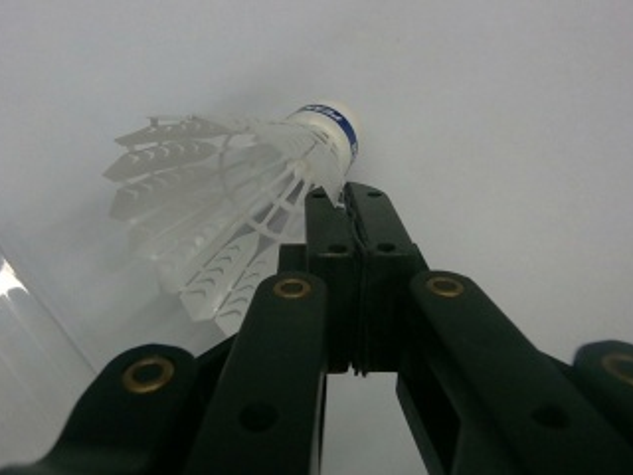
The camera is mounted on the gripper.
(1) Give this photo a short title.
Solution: Gripper beside a white shuttlecock
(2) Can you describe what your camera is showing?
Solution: A white plastic shuttlecock with a blue band lies on a pale surface behind your black gripper, with part of a clear object at the left edge.
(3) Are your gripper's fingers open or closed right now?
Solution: The fingers are closed, with their tips together.
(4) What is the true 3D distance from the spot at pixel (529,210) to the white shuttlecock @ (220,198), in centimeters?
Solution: 11.6 cm
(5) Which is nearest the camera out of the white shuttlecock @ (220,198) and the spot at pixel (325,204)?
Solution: The spot at pixel (325,204)
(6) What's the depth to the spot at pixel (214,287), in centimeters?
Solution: 13.7 cm
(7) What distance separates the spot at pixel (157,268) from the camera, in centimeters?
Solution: 13.9 cm
